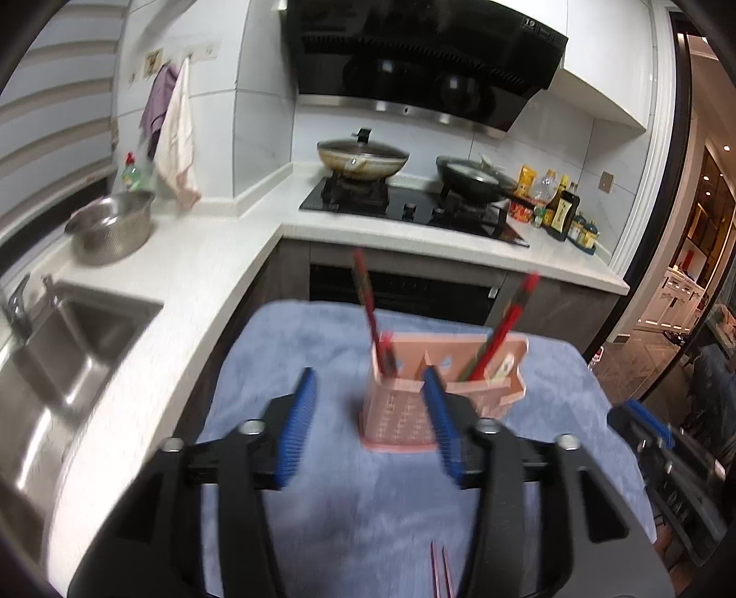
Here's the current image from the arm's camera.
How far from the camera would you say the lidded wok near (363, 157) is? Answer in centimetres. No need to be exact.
79 cm
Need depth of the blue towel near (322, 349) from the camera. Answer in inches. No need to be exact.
18 in
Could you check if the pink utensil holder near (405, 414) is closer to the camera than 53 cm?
yes
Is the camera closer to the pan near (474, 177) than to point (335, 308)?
no
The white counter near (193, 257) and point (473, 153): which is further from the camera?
point (473, 153)
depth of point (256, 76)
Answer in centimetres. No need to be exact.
57 cm
